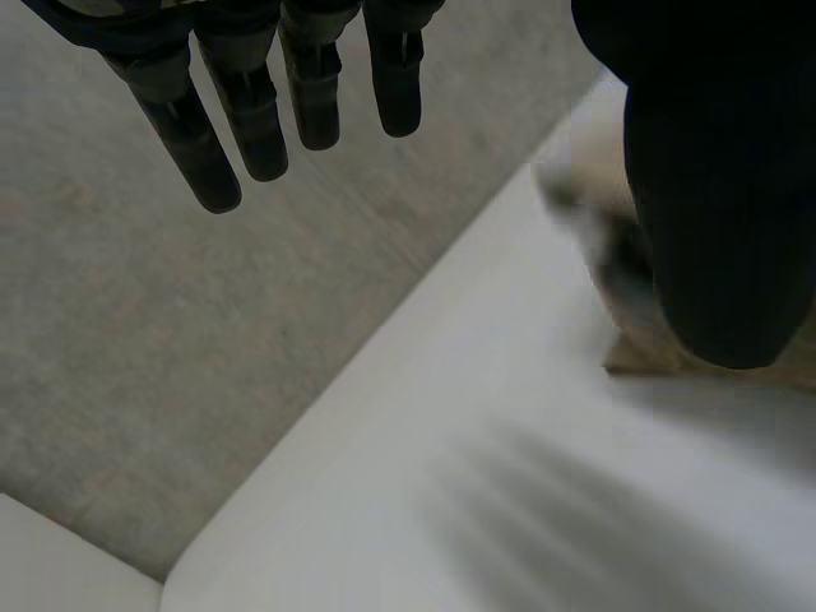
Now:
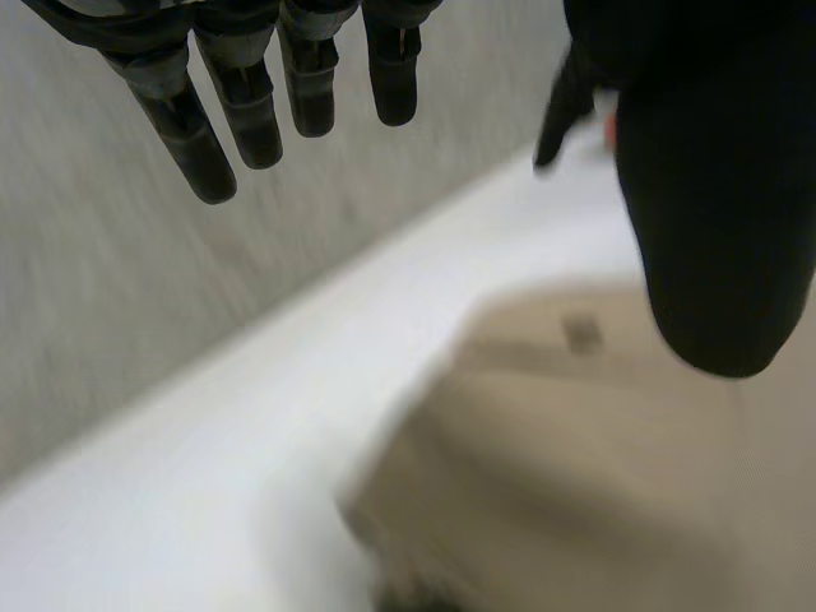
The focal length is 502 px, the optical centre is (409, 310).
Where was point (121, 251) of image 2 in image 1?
[310, 229]
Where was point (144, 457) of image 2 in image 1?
[382, 381]
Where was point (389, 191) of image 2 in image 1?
[513, 112]
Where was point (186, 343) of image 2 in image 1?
[377, 294]
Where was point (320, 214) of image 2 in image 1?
[457, 152]
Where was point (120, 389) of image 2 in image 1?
[338, 342]
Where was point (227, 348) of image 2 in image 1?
[410, 291]
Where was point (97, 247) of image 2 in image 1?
[292, 231]
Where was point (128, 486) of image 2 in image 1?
[381, 402]
